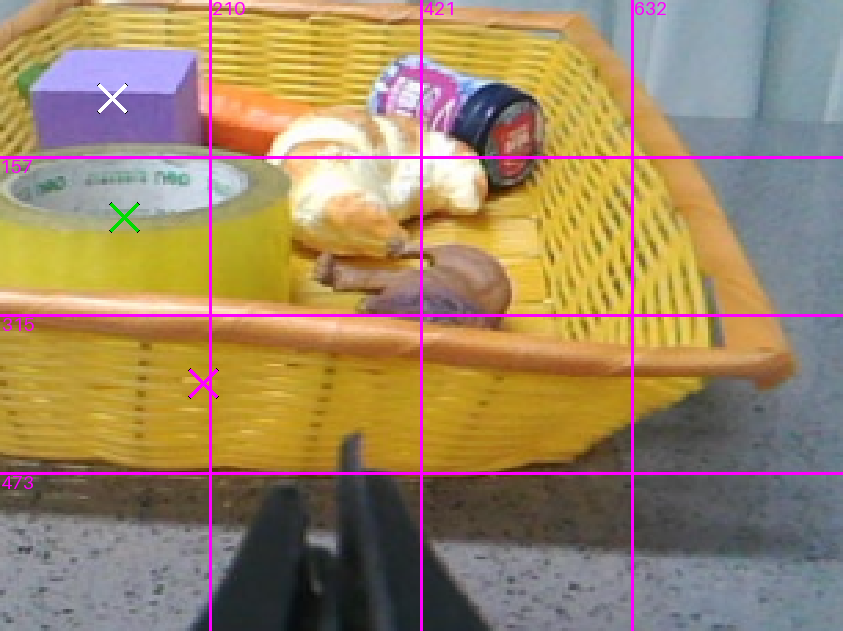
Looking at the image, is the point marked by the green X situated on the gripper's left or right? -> left
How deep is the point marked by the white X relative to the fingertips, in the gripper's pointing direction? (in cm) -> 36.0
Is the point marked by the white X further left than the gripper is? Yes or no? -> Yes.
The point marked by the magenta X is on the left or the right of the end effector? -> left
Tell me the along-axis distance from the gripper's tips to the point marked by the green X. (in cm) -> 22.8
